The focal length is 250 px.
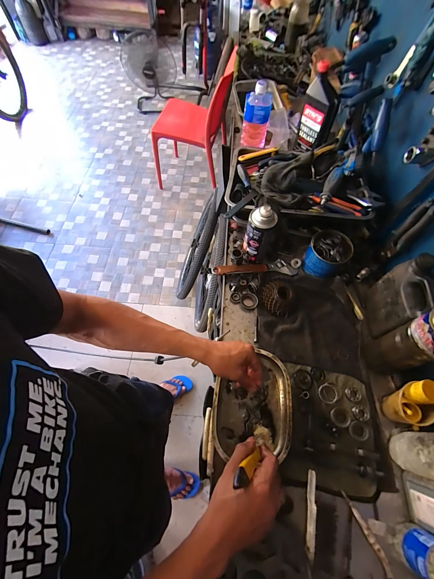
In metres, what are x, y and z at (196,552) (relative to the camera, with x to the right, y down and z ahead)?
(-0.026, 0.329, 0.308)

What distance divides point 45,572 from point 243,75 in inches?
57.36

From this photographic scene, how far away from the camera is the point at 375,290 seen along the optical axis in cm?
60.6

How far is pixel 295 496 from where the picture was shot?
0.462m

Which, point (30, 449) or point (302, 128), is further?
point (302, 128)

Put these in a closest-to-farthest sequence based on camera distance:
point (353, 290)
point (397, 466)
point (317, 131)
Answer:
point (397, 466), point (353, 290), point (317, 131)

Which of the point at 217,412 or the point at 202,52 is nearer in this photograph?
the point at 217,412

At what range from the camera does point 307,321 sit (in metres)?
0.615

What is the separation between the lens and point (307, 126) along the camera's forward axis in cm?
80.8

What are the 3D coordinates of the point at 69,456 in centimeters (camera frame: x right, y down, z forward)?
(-14.4, 16.3, 24.0)

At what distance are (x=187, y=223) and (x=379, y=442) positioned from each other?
1.681 metres

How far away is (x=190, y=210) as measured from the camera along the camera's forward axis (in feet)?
6.297

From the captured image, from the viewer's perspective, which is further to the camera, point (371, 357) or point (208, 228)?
point (208, 228)

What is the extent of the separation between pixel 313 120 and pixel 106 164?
188.2cm

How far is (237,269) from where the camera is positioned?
2.119ft

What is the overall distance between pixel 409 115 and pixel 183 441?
4.821 feet

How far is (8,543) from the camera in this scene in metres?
0.163

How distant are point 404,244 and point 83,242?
1.853m

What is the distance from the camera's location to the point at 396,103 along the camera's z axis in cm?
63.5

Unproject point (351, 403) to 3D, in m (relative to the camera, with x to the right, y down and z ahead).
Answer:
(0.289, 0.244, 0.525)

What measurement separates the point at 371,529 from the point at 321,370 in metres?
0.278

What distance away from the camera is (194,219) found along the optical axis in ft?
6.132

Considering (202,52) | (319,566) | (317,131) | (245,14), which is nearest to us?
(319,566)
